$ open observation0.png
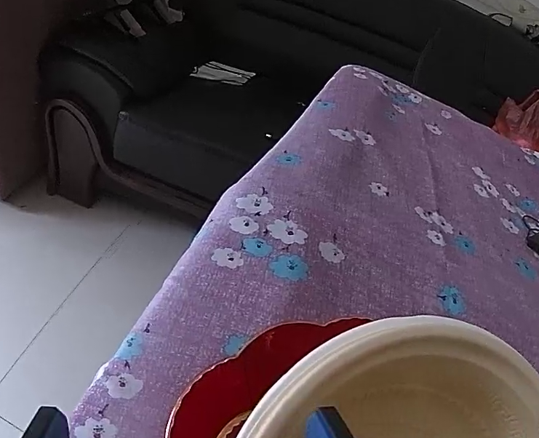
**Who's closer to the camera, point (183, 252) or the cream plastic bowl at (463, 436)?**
The cream plastic bowl at (463, 436).

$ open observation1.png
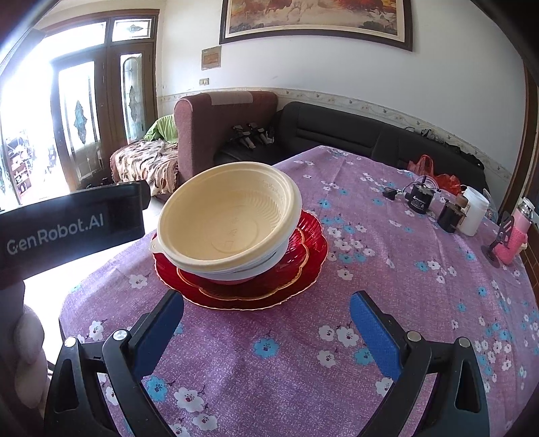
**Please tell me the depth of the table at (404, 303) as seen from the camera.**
Roughly 21.3 cm.

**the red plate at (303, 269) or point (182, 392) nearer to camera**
Point (182, 392).

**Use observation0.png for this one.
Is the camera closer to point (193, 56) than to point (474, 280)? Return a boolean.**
False

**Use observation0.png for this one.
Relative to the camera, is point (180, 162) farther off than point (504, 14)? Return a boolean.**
False

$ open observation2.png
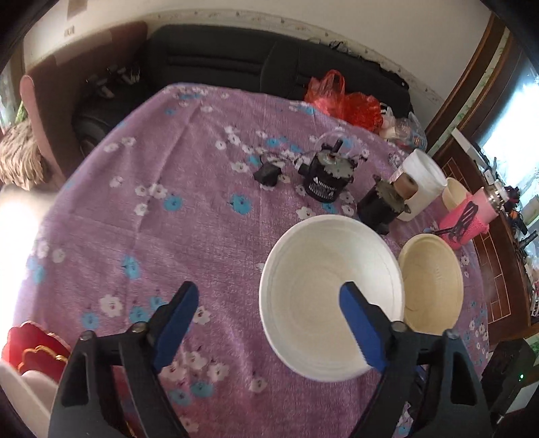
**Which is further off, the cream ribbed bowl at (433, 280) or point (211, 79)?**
Point (211, 79).

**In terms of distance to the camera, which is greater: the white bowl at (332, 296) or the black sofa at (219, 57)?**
The black sofa.

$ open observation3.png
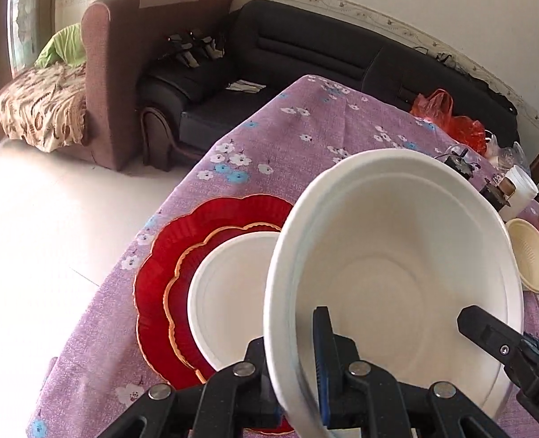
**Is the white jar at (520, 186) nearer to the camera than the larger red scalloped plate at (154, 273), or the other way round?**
The larger red scalloped plate.

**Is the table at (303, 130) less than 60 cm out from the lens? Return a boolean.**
True

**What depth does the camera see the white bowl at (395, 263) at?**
Roughly 14.7 cm.

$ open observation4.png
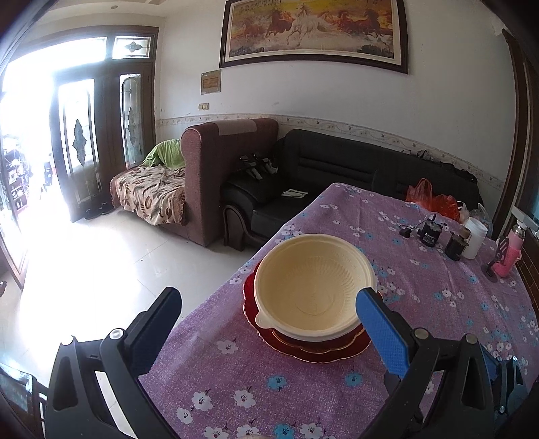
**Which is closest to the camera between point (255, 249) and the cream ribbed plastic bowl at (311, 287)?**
The cream ribbed plastic bowl at (311, 287).

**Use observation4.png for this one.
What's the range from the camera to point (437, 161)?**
Roughly 125.4 cm.

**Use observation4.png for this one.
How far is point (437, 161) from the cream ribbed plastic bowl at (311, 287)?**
Roughly 179.2 cm.

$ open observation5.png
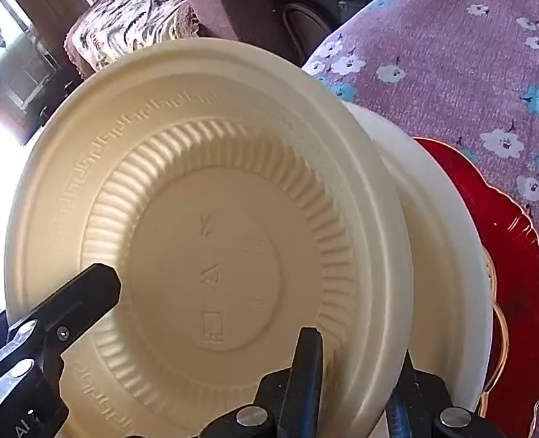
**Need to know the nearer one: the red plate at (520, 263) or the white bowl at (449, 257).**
The white bowl.

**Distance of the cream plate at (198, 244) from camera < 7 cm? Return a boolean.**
False

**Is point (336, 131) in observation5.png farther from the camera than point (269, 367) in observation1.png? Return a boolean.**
False

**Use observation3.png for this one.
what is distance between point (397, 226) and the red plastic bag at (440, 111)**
Roughly 114.8 cm.

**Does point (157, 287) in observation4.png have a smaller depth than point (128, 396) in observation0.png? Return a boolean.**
False

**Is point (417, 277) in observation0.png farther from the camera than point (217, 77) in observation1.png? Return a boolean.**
False

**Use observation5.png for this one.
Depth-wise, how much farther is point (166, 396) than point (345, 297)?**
Roughly 2.1 cm.

